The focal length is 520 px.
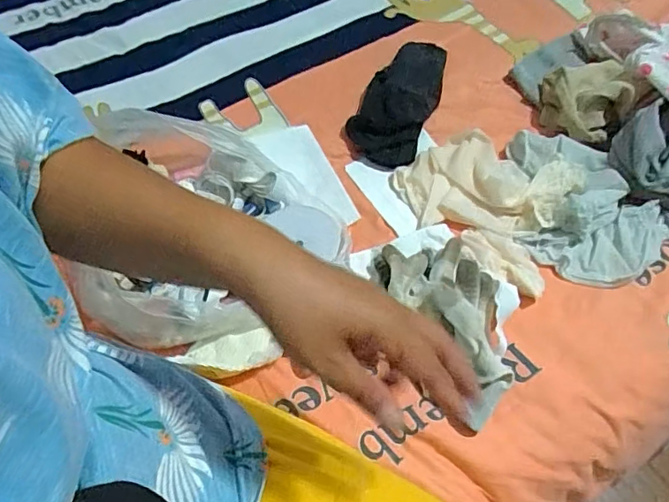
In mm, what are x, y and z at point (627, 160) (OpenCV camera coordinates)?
(364, -113, 643)

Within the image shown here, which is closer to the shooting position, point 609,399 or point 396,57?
point 609,399

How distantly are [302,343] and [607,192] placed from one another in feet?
1.688

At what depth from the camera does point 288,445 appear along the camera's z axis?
17.54 inches

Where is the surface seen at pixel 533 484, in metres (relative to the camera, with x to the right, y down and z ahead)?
(0.201, 0.236, 0.523)

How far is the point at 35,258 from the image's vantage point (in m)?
0.308

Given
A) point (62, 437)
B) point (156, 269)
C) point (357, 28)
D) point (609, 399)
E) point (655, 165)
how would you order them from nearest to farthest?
1. point (62, 437)
2. point (156, 269)
3. point (609, 399)
4. point (655, 165)
5. point (357, 28)

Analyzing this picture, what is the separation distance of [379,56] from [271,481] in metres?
0.638

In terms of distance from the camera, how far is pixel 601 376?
1.812 ft

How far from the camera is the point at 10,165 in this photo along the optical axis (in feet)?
1.027

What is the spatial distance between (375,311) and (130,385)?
21.0 cm

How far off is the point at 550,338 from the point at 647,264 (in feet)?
0.492

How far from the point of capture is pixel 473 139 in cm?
69.7

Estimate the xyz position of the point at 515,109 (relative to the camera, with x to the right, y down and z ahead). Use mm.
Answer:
(270, -211, 771)

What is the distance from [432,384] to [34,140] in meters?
0.294

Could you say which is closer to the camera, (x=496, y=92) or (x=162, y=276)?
(x=162, y=276)

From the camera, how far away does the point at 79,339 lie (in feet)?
1.096

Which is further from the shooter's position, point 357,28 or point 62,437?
point 357,28

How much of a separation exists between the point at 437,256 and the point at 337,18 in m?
0.507

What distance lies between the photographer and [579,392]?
54.8 centimetres

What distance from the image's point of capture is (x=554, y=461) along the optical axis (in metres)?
0.530

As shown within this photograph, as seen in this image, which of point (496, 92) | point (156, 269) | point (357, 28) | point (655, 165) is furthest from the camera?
point (357, 28)

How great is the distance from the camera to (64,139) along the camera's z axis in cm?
35.4
